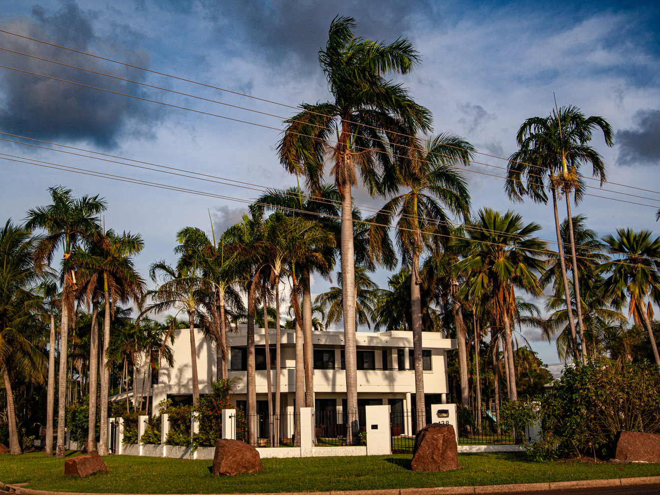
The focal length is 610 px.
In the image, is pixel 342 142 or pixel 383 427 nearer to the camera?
pixel 383 427

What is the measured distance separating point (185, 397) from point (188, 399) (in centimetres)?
29

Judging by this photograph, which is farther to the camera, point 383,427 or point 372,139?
point 372,139

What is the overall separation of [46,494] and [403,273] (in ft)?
118

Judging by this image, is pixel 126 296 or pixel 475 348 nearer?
pixel 126 296

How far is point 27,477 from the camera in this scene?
61.6ft

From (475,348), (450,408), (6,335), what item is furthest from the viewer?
(475,348)

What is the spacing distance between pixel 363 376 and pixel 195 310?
11871mm

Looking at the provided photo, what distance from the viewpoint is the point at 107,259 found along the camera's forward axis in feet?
96.8

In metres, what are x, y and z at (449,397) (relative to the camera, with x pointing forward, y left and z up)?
(56.63, -11.02, -13.83)

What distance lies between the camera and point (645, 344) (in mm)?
52412

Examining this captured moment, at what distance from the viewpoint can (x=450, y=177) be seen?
2955cm

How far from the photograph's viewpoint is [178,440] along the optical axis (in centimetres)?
2492

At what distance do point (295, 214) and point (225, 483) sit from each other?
705 inches

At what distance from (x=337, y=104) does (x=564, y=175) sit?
1096 centimetres

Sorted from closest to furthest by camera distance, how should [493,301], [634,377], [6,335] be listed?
[634,377]
[493,301]
[6,335]

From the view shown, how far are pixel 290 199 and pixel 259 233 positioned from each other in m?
2.58

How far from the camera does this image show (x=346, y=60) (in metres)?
25.2

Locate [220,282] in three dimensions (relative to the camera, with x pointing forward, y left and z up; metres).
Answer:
(31.25, 5.67, -1.80)

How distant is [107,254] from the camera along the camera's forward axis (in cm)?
3063

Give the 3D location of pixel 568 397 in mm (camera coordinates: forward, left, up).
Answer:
(17654, -6790, -4278)

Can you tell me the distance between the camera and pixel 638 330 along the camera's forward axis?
47.4 metres

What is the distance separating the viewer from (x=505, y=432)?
20.1m
